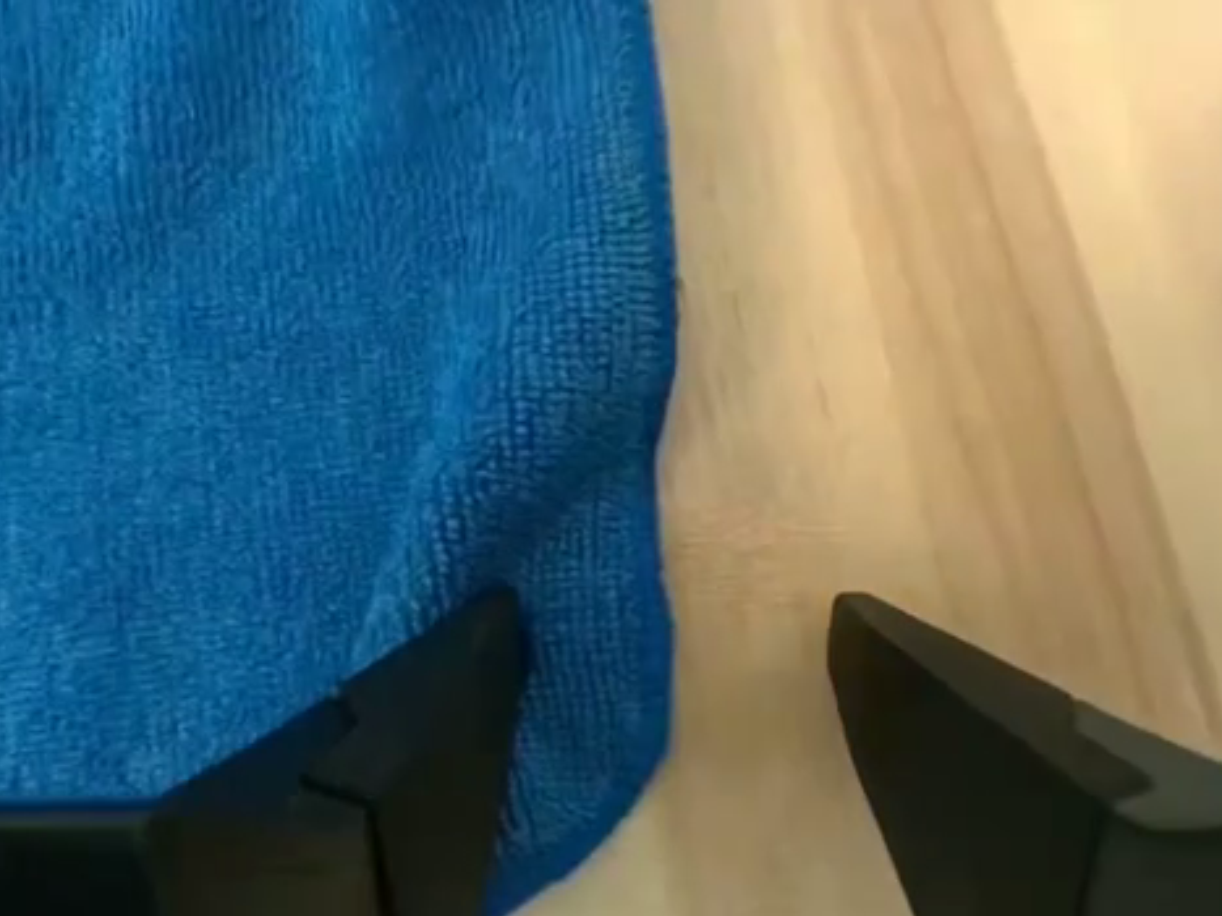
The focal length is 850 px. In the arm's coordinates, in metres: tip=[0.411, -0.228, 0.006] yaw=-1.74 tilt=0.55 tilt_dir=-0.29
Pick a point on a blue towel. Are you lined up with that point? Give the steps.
Blue towel: at (215, 257)
Going straight down, the gripper lands at: (677, 627)
Error right in the image ≈ -0.060 m
Error up in the image ≈ 0.047 m
Image right, in the arm's axes = (cos(yaw), sin(yaw)) = (cos(-1.74), sin(-1.74)) = (-0.168, -0.986)
Image up, in the arm's axes = (-sin(yaw), cos(yaw)) = (0.986, -0.168)
Move = error right × image right + error up × image up = -0.060 × (-0.168, -0.986) + 0.047 × (0.986, -0.168) = (0.056, 0.051) m
New position = tip + move = (0.411, -0.228) + (0.056, 0.051) = (0.467, -0.177) m
Length of the move = √(0.056² + 0.051²) = 0.076 m
Lined up (within 0.02 m)? 0.076 ≥ 0.02, so no
